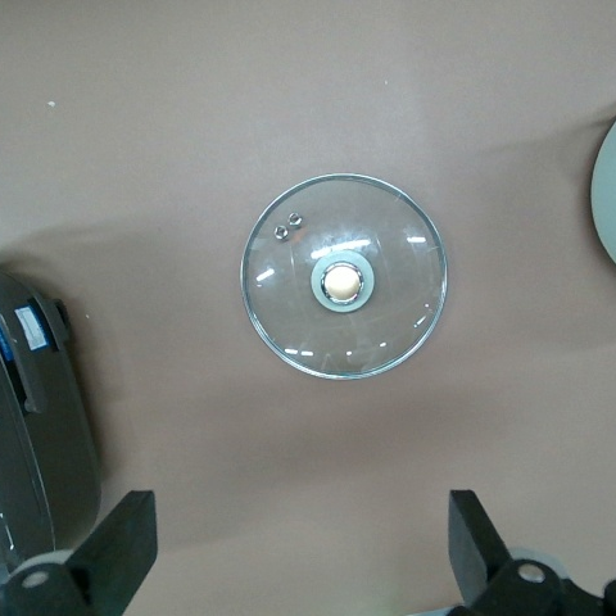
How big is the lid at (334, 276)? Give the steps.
Physical span ≈ 23.9 cm
Edges: (241, 276), (445, 276)
Span in the image = 445 - 241 = 204 px
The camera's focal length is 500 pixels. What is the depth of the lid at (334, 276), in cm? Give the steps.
Distance from the camera = focal length × physical span / span in the image = 500 × 23.9 / 204 = 58.6 cm
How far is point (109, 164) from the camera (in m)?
0.57
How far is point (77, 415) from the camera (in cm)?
55.1
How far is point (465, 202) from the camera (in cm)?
57.0
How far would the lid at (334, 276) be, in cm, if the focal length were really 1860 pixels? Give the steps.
Distance from the camera = focal length × physical span / span in the image = 1860 × 23.9 / 204 = 217.9 cm
